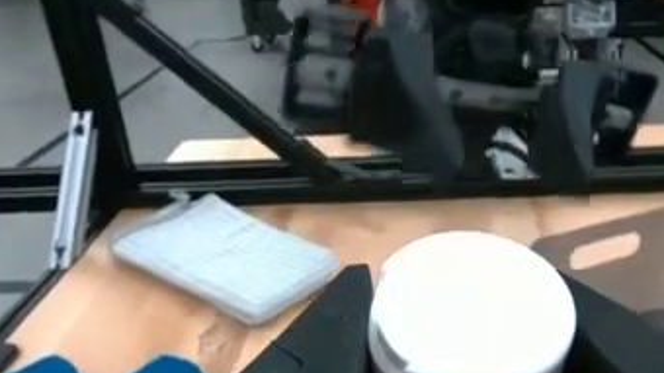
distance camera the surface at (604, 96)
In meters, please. 0.299 meters
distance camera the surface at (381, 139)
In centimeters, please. 27.9 centimeters
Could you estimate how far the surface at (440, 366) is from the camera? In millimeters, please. 68 millimeters
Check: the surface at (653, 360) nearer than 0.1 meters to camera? Yes
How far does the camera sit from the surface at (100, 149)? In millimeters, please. 649 millimeters
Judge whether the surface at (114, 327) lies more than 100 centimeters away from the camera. No
